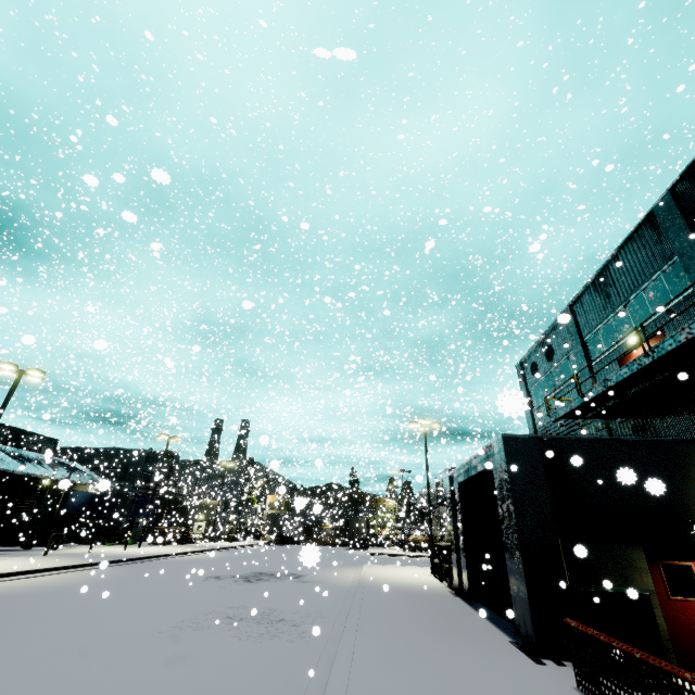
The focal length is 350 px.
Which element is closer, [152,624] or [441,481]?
[152,624]

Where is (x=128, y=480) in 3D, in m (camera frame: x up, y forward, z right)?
(-15.76, 41.16, -25.92)

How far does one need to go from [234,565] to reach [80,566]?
30.1 feet

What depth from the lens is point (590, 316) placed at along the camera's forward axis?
19.2m

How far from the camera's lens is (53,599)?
1205cm

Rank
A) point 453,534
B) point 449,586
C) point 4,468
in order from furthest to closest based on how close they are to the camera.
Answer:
point 4,468
point 449,586
point 453,534

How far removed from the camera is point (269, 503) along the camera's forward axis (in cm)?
6588

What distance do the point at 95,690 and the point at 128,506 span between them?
42.4 m

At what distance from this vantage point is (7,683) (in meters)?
5.99

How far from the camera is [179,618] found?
34.4 ft

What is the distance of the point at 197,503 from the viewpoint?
15609 mm

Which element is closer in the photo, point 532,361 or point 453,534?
point 453,534

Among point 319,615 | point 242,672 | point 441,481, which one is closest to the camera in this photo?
point 242,672

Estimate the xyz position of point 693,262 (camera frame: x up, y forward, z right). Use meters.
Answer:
(3.13, 12.77, 12.71)

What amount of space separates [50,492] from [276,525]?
89.3ft

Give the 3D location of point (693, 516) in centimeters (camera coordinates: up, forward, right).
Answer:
(-429, 884, 879)

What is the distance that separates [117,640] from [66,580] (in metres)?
10.9

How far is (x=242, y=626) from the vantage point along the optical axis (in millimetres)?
10016

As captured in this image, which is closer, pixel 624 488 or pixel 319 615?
pixel 624 488

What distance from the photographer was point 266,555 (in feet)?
110

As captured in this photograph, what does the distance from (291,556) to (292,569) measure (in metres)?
11.4

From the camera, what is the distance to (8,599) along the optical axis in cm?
1174

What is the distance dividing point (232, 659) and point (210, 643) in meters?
1.35
